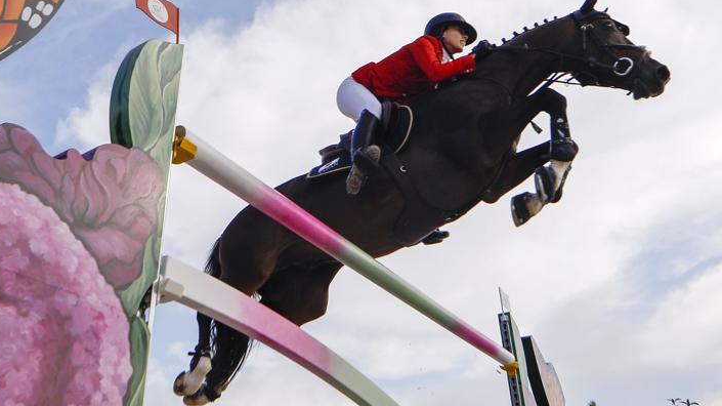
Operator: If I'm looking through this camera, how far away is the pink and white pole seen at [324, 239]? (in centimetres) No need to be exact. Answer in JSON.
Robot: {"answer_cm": 393}
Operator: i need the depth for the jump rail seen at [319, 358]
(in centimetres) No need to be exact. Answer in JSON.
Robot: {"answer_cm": 351}
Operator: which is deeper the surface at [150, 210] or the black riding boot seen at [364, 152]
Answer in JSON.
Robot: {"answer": "black riding boot seen at [364, 152]"}
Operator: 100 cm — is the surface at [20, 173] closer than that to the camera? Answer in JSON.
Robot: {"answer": false}
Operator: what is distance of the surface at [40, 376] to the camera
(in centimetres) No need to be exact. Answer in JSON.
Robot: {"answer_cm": 245}
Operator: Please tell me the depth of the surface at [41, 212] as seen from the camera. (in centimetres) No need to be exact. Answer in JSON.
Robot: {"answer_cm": 260}
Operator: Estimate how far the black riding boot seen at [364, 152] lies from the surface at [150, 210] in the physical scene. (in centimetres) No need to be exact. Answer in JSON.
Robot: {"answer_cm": 210}
